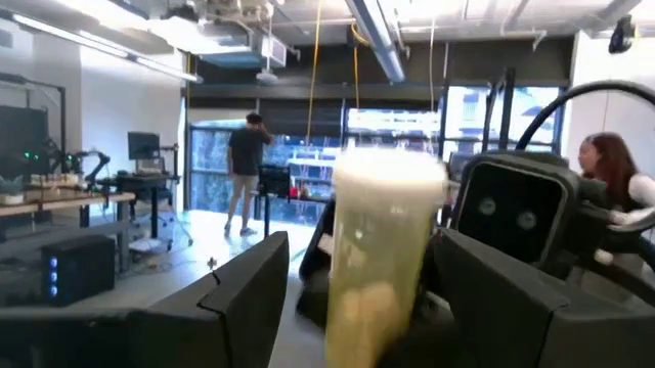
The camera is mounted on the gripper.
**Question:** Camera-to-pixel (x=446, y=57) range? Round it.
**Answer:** 4.8 m.

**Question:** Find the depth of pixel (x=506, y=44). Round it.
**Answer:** Looks like 4.6 m.

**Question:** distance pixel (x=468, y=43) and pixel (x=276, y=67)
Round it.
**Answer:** Roughly 2.9 m.

